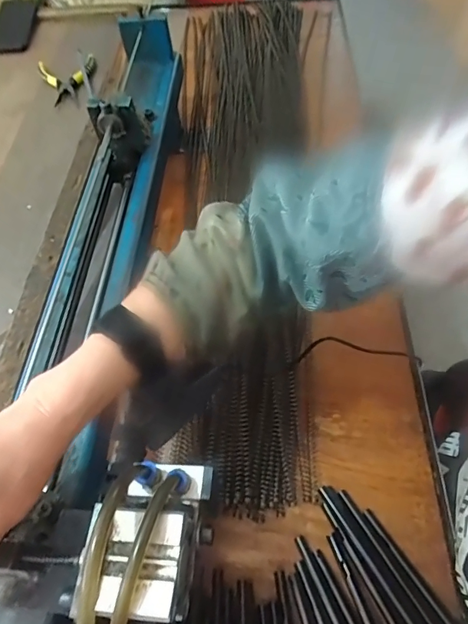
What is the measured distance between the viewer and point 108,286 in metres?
0.444

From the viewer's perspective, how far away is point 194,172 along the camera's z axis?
2.123ft

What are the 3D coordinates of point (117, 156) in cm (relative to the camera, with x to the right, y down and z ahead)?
(-14.7, -19.6, 53.4)

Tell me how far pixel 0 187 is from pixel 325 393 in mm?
570

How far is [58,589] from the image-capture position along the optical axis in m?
0.287

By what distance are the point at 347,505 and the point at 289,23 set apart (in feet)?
2.871

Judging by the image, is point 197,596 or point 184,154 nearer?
point 197,596

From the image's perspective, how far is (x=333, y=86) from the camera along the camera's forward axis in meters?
0.931

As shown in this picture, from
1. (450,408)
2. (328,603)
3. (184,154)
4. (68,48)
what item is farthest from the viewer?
(68,48)

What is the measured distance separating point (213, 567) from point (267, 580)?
1.85 inches

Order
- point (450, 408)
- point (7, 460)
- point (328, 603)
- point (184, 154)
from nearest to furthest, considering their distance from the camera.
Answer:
point (7, 460) < point (328, 603) < point (450, 408) < point (184, 154)

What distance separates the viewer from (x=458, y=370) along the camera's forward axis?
20.70 inches

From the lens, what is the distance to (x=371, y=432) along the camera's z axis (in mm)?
419

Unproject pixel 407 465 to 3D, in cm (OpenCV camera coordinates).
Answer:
(16.3, 14.3, 39.8)

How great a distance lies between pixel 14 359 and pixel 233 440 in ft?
0.860

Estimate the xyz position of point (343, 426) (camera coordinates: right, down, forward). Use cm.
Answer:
(10.9, 11.5, 42.6)

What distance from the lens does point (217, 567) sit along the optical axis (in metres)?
0.364

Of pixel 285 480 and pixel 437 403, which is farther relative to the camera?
pixel 437 403

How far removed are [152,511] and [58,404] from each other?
8.4cm

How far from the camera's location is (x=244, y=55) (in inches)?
31.50

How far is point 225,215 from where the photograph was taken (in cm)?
31.5

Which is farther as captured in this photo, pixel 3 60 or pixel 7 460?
pixel 3 60

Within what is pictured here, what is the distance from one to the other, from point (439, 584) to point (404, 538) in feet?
0.132
